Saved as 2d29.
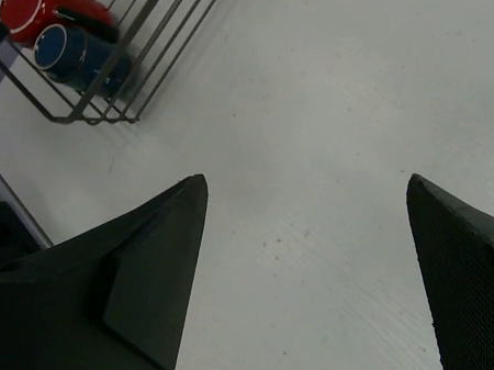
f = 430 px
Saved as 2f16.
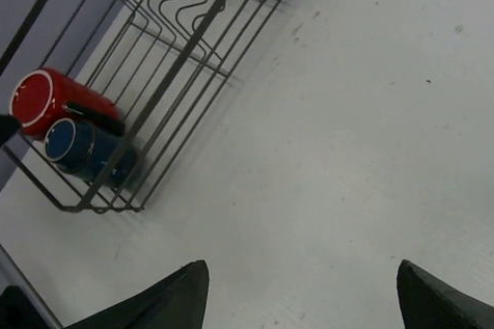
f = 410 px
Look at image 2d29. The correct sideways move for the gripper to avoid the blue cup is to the right.
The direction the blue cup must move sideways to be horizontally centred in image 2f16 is right.
